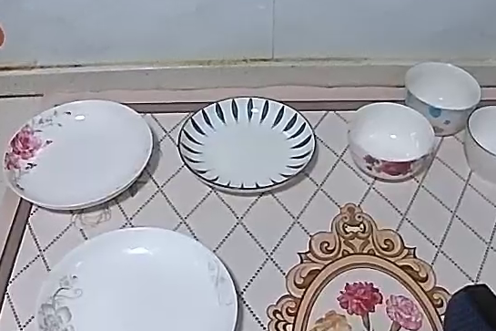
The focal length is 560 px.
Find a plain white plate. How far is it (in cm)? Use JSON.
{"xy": [137, 312], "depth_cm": 58.3}
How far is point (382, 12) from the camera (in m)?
0.796
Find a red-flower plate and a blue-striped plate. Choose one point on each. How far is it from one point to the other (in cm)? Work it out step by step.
Red-flower plate: pixel (78, 153), depth ≈ 78.3 cm
Blue-striped plate: pixel (246, 144), depth ≈ 78.2 cm
Difference in the image plane ≈ 23.9 cm
Depth difference = 78.3 - 78.2 = 0.1 cm
Distance = √(difference in the image plane² + depth difference²) = √(23.9² + 0.1²) = 23.9 cm
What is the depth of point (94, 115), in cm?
82.6
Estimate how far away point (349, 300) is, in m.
0.581
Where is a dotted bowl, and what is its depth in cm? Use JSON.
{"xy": [440, 97], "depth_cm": 77.0}
